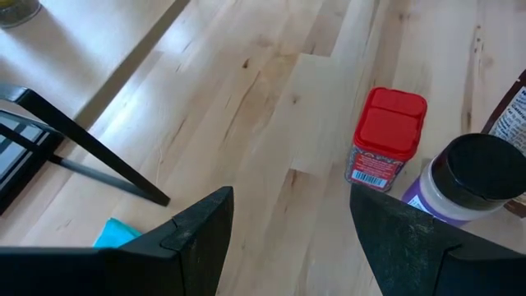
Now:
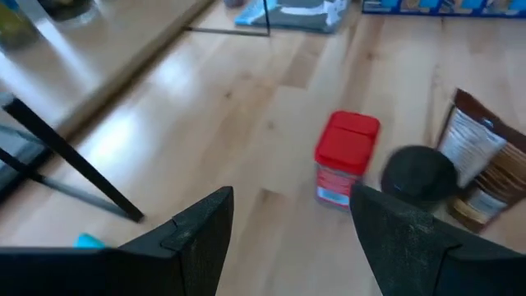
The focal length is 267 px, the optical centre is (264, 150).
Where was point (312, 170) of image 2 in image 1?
[344, 150]
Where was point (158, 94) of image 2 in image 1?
[168, 64]
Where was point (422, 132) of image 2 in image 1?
[461, 104]
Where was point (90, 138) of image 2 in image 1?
[102, 115]
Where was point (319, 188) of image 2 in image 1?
[355, 171]
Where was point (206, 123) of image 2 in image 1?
[224, 97]
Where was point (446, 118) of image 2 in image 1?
[508, 98]
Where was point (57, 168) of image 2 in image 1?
[75, 149]
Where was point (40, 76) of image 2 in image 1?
[47, 56]
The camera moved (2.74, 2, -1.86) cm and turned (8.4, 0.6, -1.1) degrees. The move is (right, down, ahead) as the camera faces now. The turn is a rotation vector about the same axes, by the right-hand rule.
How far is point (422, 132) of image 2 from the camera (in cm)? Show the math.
Same point in image 1: (461, 104)
Lens distortion: small
Without the rotation = (461, 104) rotated by (-8.4, -0.6, 1.1) degrees = (455, 147)
Parallax in x = 455 - 422 = 33 px
Pixels from centre = 455 - 264 = 191 px
Depth = (focal length * move right - pixels from centre * move ahead) / parallax = (267 * 2.74 - 191 * (-1.86)) / 33 = (731.58 - (-355.26)) / 33 = 1086.84 / 33 = 32.9 cm
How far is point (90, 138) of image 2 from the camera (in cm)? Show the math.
Same point in image 1: (102, 115)
Lens distortion: small
Without the rotation = (102, 115) rotated by (-8.4, -0.6, 1.1) degrees = (100, 151)
Parallax in y = 151 - 138 = 13 px
Pixels from centre = 151 - 150 = 1 px
Depth = (focal length * move down - pixels from centre * move ahead) / parallax = (267 * 2 - 1 * (-1.86)) / 13 = (534 - (-1.86)) / 13 = 535.86 / 13 = 41.2 cm
